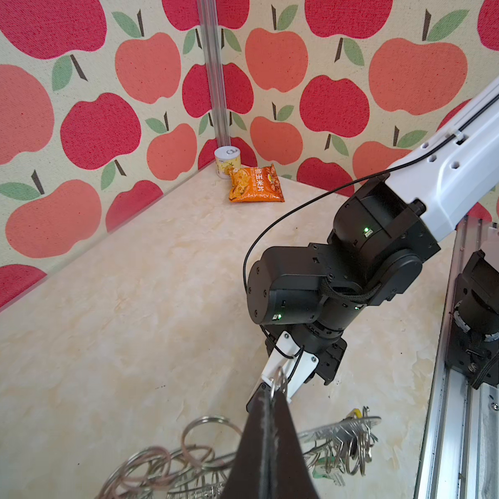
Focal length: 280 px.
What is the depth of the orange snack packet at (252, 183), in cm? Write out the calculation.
Real span ≈ 12.7 cm
Opposite edges: (232, 183), (279, 183)
Apparent span = 279 − 232 = 47 px
Distance = focal length × real span ÷ apparent span = 280 × 12.7 ÷ 47 = 75.7 cm
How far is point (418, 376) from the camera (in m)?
0.423
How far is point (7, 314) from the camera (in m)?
0.516
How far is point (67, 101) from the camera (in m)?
0.552
